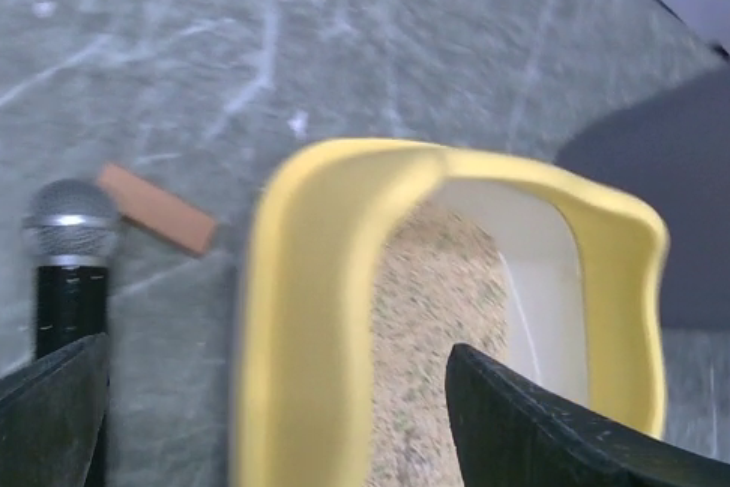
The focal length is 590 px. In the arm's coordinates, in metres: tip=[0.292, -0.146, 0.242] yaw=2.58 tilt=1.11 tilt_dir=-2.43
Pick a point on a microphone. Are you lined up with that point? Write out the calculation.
Microphone: at (69, 229)
Where the gripper would land if lowered straight down: (92, 357)
Offset right in the picture ≈ -0.026 m
Offset up in the picture ≈ 0.064 m
Picture right, in the arm's axes = (cos(yaw), sin(yaw)) = (cos(2.58), sin(2.58)) = (-0.846, 0.533)
Picture up, in the arm's axes = (-sin(yaw), cos(yaw)) = (-0.533, -0.846)
Move = offset right × picture right + offset up × picture up = -0.026 × (-0.846, 0.533) + 0.064 × (-0.533, -0.846) = (-0.012, -0.068) m
New position = tip + move = (0.292, -0.146) + (-0.012, -0.068) = (0.280, -0.214) m
Distance to move = √((-0.012)² + (-0.068)²) = 0.069 m
Lined up (within 0.02 m)? 0.069 ≥ 0.02, so no
